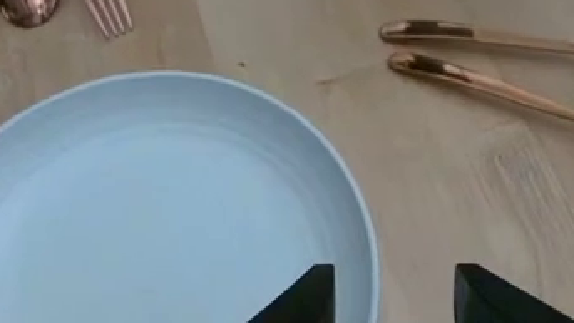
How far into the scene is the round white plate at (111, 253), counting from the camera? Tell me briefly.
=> 9.8in.
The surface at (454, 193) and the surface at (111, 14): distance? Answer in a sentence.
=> That's roughly 8.3in.
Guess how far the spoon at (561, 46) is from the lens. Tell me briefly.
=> Roughly 11.2in.
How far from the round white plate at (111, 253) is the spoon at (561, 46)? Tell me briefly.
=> About 9.9in.
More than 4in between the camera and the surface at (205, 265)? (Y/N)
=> Y
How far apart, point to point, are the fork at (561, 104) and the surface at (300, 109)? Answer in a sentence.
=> They're about 5.3in apart.
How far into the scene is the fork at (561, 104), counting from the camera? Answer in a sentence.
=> The camera is 10.4in from the fork at (561, 104).
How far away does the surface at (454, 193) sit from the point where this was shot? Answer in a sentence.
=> It's about 10.0in away.
